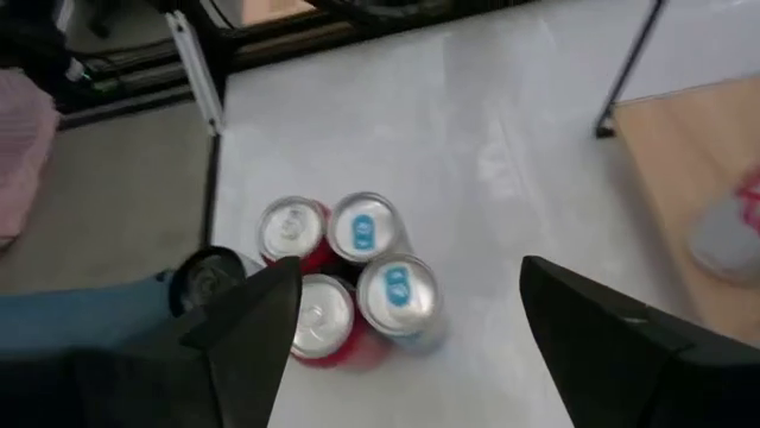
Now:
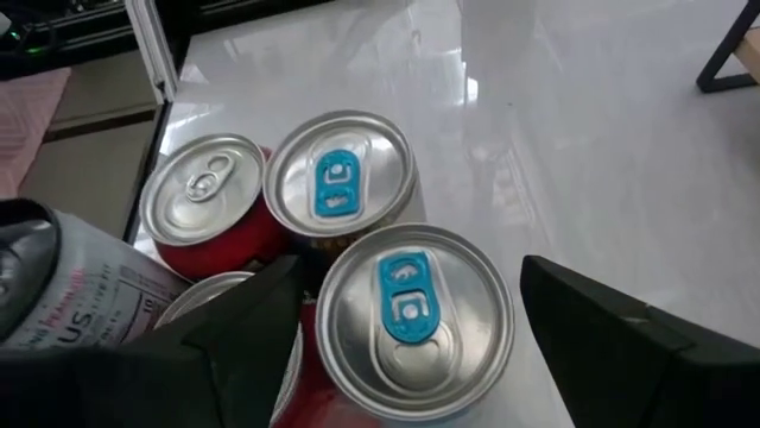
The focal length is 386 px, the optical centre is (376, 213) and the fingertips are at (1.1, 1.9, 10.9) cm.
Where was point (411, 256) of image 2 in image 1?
[399, 267]
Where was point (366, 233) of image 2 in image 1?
[378, 257]
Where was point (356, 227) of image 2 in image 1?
[374, 255]
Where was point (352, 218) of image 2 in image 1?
[371, 250]
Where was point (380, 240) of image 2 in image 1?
[384, 261]
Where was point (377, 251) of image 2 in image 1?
[383, 266]
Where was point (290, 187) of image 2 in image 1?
[339, 232]
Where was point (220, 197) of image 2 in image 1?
[301, 236]
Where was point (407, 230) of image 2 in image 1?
[397, 256]
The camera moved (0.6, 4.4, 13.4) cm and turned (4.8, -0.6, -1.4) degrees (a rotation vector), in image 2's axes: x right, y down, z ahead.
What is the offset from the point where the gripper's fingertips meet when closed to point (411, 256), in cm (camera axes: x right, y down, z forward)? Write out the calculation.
Match in image 1: (399, 267)
Lens distortion: small
Corrected for the turn = (399, 267) rotated by (-4.8, 0.6, 1.4) degrees = (402, 301)
Shift in y = 301 − 256 = 45 px
Pixels from centre = 301 − 213 = 88 px
Depth = (focal length × move down − pixels from centre × move ahead) / shift = (386 × 4.4 − 88 × 13.4) / 45 = (1698.4 − 1179.2) / 45 = 519.2 / 45 = 11.5 cm
Right of the camera = (x − centre x) × depth / focal length = (411 − 376) × 11.5 / 386 = 1.0 cm
Down from the camera = (y − centre y) × depth / focal length = (256 − 213) × 11.5 / 386 = 1.3 cm
From the fingertips = (right, down, depth) − fingertips = (1.0, 1.3, 11.5) − (1.1, 1.9, 10.9) = (-0.1, -0.6, 0.6) cm
Between the fingers? maybe
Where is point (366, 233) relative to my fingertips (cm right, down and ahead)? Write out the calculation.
Match in image 1: (378, 257)
Lens distortion: small
Corrected for the turn = (378, 257) rotated by (-4.8, 0.6, 1.4) degrees = (381, 290)
Shift in y = 290 − 233 = 57 px
Pixels from centre = 290 − 213 = 77 px
Depth = (focal length × move down − pixels from centre × move ahead) / shift = (386 × 4.4 − 77 × 13.4) / 57 = (1698.4 − 1031.8) / 57 = 666.6 / 57 = 11.7 cm
Right of the camera = (x − centre x) × depth / focal length = (366 − 376) × 11.7 / 386 = -0.3 cm
Down from the camera = (y − centre y) × depth / focal length = (233 − 213) × 11.7 / 386 = 0.6 cm
From the fingertips = (right, down, depth) − fingertips = (-0.3, 0.6, 11.7) − (1.1, 1.9, 10.9) = (-1.4, -1.3, 0.8) cm
Between the fingers? maybe
